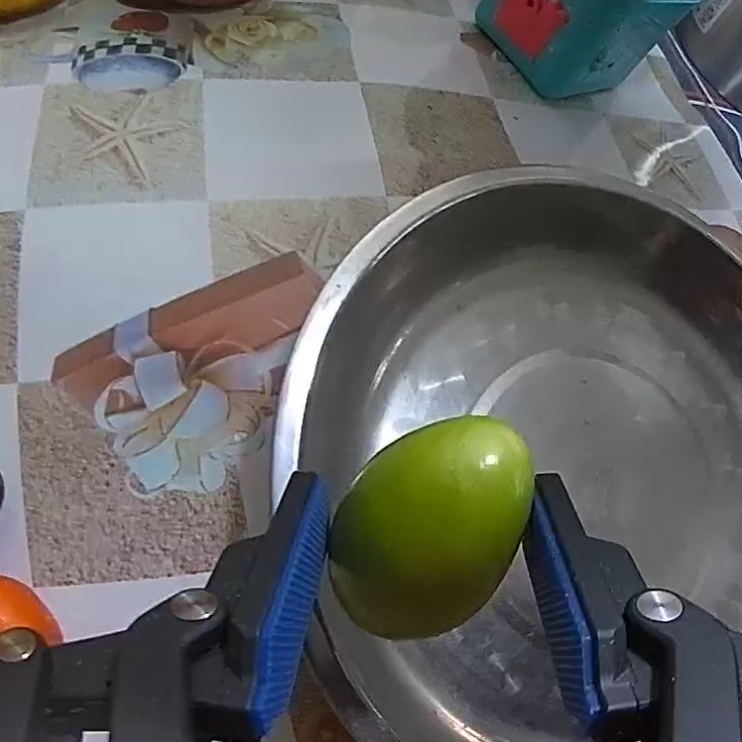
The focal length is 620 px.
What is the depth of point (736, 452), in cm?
22.9
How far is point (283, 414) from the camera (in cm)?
15.0
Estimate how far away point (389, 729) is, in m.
0.126
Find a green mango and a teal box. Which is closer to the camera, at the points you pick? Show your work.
Green mango: at (426, 531), depth ≈ 9.9 cm
Teal box: at (555, 17), depth ≈ 25.1 cm
Depths: 9.9 < 25.1
Closer: green mango
